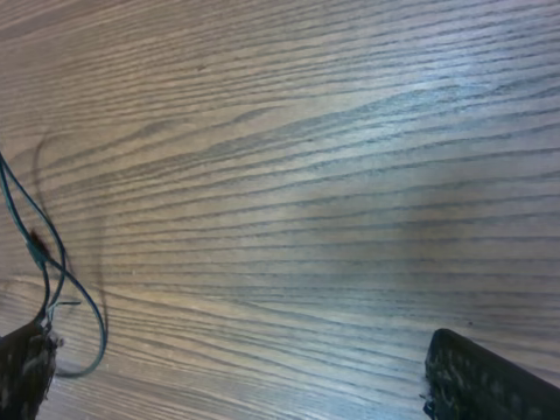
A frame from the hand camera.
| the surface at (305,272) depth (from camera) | 23 cm |
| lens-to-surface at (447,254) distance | 20 cm |
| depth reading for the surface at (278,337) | 24 cm |
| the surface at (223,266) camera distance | 25 cm |
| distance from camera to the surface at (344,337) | 22 cm |
